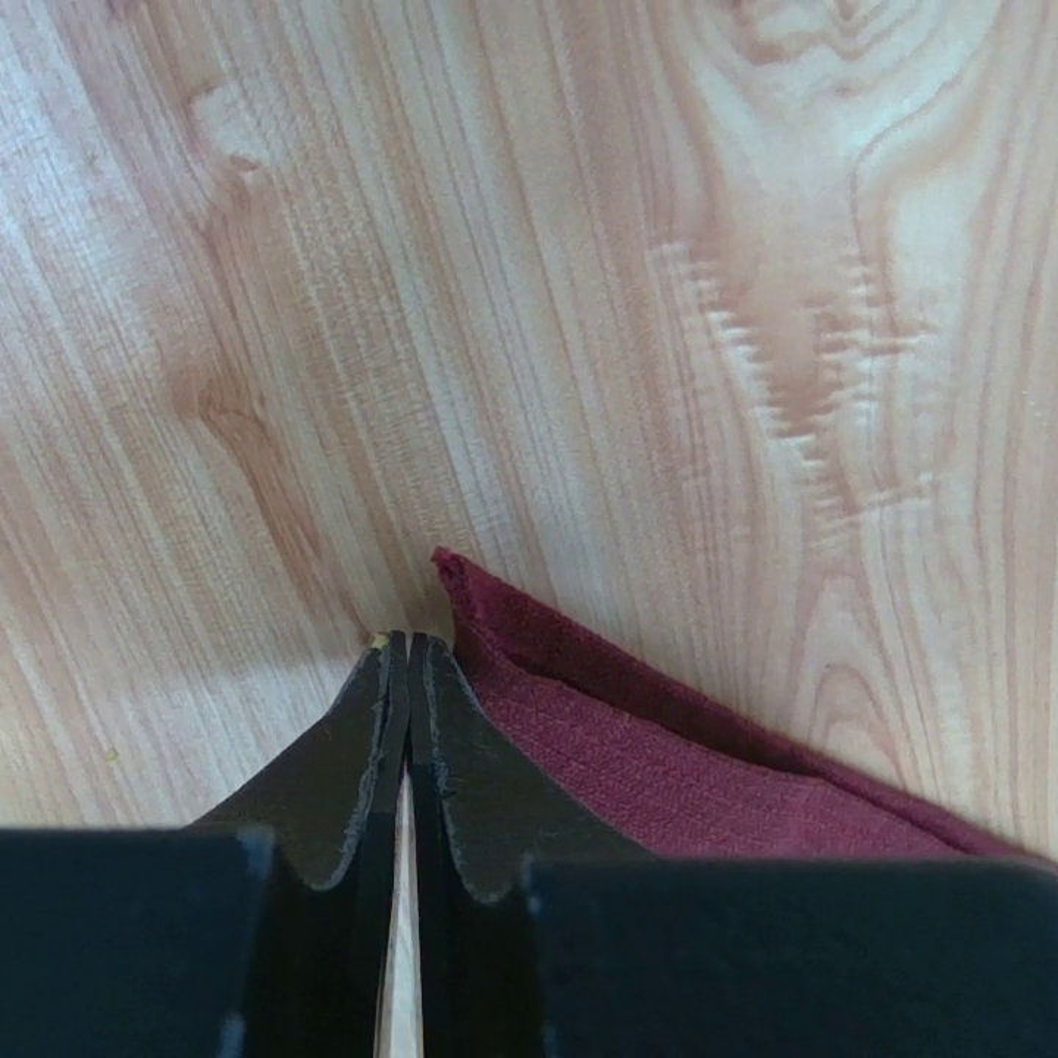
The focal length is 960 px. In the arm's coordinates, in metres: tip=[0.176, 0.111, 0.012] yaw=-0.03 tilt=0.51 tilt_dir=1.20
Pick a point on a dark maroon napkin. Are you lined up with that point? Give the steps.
Dark maroon napkin: at (703, 783)
Spot straight below the gripper: (400, 637)
Error right in the picture ~ 0.055 m
Error up in the picture ~ -0.033 m
Picture right, in the arm's axes = (cos(yaw), sin(yaw)) = (cos(-0.03), sin(-0.03)) = (1.000, -0.030)
Picture up, in the arm's axes = (-sin(yaw), cos(yaw)) = (0.030, 1.000)
Move = error right * picture right + error up * picture up = 0.055 * (1.000, -0.030) + (-0.033) * (0.030, 1.000) = (0.054, -0.035) m
Target = tip + move = (0.176, 0.111) + (0.054, -0.035) = (0.230, 0.076) m
Distance to move = sqrt(0.054**2 + (-0.035)**2) = 0.064 m
Lined up (within 0.02 m)? 0.064 >= 0.02, so no
